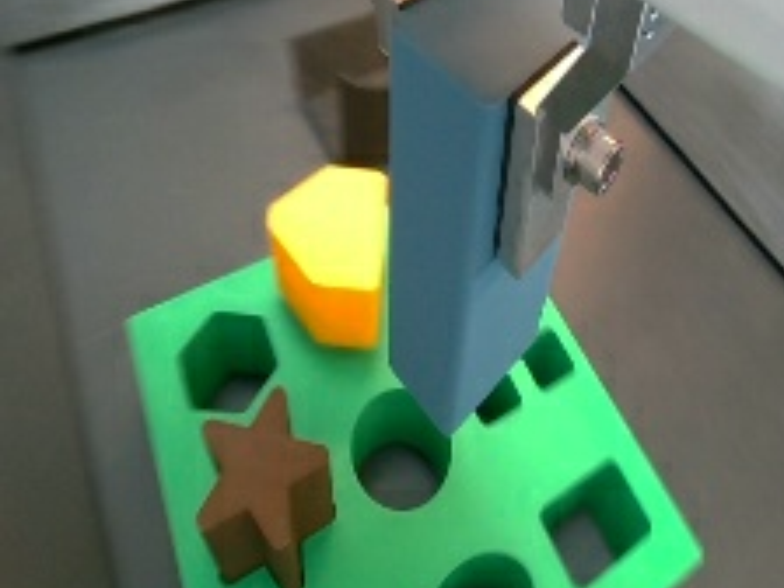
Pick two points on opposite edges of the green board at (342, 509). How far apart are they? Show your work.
Real span: about 23.7 cm
Edges: (178, 546), (635, 444)
Apparent span = sqrt((635 - 178)^2 + (546 - 444)^2) = 468 px
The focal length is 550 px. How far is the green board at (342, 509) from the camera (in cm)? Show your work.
Depth = focal length * real span / apparent span = 550 * 23.7 / 468 = 27.9 cm
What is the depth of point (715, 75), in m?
0.492
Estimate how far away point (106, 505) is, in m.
0.303
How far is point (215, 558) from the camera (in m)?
0.226
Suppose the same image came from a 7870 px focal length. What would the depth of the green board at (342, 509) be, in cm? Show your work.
Depth = focal length * real span / apparent span = 7870 * 23.7 / 468 = 398.5 cm
